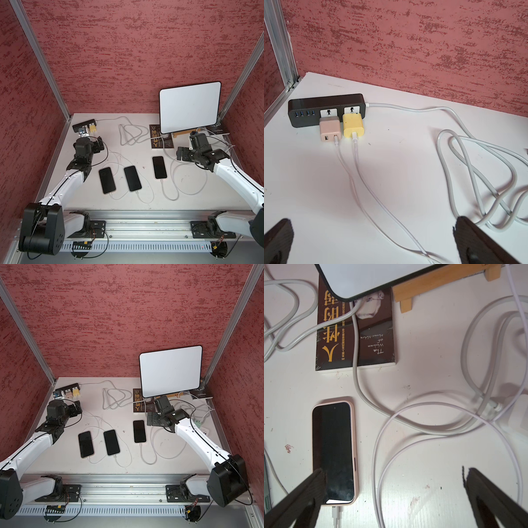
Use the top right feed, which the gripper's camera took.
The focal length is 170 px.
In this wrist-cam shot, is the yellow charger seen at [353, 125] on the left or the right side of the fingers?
left
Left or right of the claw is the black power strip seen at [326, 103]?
left
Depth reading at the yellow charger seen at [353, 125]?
around 35.2 cm
